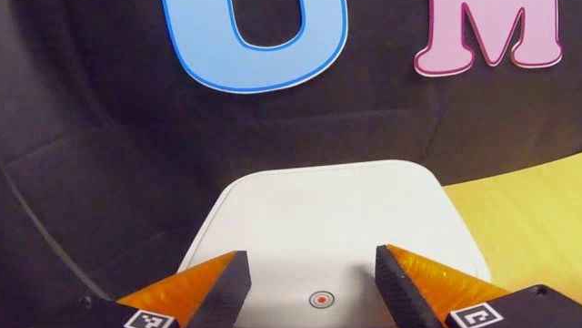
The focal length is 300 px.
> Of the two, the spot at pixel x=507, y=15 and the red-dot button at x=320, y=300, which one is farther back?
the spot at pixel x=507, y=15
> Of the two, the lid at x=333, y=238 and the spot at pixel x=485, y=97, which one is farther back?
the spot at pixel x=485, y=97
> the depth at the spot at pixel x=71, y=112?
about 488 mm
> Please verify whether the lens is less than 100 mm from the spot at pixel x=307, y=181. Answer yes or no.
no
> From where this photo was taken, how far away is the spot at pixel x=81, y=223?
about 573 mm
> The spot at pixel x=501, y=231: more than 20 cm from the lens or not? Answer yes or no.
yes
